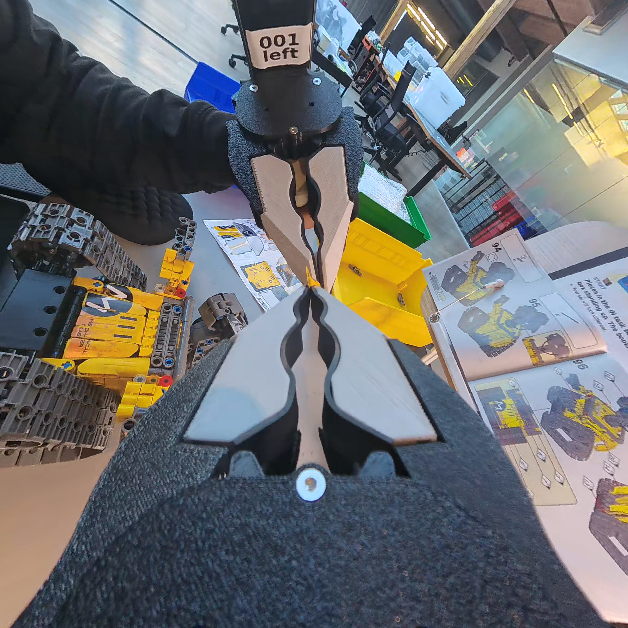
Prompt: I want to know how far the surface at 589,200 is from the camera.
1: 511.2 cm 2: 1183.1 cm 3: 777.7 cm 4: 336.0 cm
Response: 4

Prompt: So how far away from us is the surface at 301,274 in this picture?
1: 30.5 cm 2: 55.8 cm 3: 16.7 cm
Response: 3

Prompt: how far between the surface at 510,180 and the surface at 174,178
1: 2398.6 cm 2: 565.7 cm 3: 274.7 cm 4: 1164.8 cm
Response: 2

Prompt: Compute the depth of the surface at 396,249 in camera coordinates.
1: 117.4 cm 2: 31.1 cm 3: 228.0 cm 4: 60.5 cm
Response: 4

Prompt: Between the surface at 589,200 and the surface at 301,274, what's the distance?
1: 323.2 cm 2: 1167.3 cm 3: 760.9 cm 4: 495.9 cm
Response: 4

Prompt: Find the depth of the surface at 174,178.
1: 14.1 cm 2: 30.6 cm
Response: 2

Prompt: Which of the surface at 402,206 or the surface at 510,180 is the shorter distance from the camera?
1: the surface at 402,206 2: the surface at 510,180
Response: 1

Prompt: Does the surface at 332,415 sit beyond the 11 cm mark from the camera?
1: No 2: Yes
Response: 1

